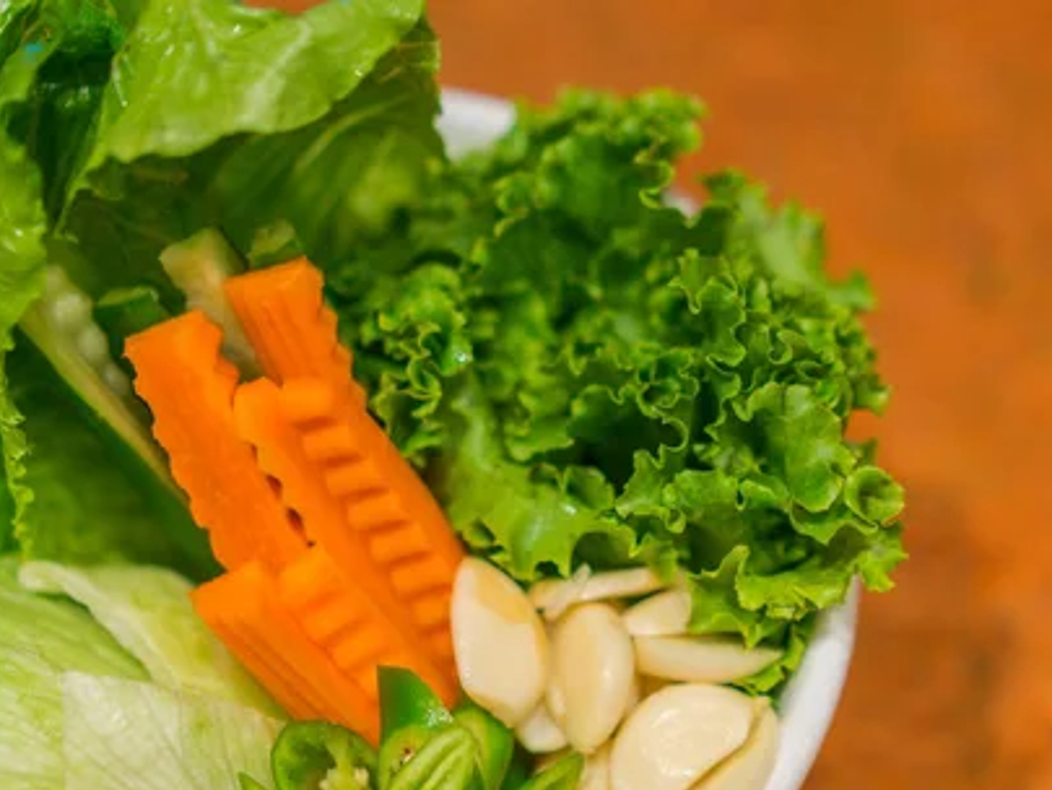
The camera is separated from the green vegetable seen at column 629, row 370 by 32.0 cm.
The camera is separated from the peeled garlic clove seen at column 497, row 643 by 31.1 cm.
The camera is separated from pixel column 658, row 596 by 31.5 cm.
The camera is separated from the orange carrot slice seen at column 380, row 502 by 31.5 cm.
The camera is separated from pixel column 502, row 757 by 31.0 cm.
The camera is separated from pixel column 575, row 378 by 32.6 cm.
